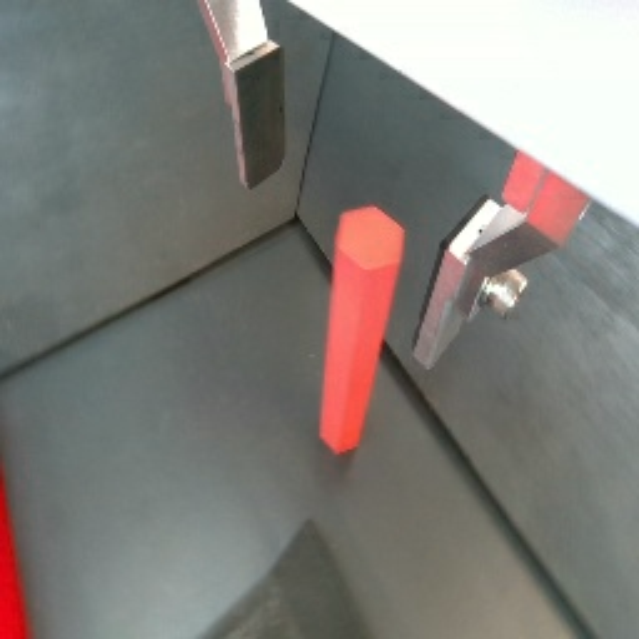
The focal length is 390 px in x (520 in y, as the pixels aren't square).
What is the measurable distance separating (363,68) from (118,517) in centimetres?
34.9

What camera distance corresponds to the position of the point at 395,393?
12.51 inches

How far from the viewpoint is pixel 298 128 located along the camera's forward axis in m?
0.39

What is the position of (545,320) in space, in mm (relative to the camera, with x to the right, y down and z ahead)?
(159, -1, 264)

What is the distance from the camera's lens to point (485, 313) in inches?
11.23

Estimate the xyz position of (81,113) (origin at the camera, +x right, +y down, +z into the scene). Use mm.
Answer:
(-185, -126, 310)

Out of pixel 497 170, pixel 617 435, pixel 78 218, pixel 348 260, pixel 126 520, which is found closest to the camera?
pixel 348 260

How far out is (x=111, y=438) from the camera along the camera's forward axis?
29.0cm

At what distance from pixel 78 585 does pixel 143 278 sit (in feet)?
0.59

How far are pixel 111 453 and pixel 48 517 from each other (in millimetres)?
47

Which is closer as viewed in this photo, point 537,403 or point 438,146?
point 537,403

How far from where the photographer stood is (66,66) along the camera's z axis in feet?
0.99

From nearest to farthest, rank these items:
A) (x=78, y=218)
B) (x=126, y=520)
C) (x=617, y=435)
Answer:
1. (x=617, y=435)
2. (x=126, y=520)
3. (x=78, y=218)

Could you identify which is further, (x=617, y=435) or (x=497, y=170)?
(x=497, y=170)

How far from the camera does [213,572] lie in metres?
0.25

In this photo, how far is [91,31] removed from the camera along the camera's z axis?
1.012ft

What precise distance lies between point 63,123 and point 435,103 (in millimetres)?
300

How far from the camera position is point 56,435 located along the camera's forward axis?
0.29 m

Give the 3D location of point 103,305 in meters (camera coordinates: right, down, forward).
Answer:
(-0.176, -0.011, 0.329)

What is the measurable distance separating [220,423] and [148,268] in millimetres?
126

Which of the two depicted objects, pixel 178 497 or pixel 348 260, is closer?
pixel 348 260

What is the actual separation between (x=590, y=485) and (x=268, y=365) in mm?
231

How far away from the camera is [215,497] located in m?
0.27
